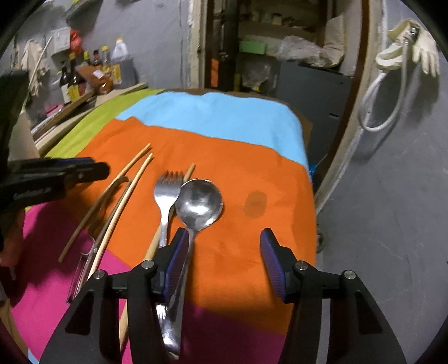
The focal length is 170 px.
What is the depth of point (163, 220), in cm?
13.8
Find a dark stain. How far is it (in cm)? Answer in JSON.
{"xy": [255, 203], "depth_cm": 16.1}
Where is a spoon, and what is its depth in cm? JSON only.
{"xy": [200, 204], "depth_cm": 14.8}
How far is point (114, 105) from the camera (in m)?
0.349
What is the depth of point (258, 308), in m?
0.095
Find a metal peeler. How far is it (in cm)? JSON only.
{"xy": [84, 266], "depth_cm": 10.2}
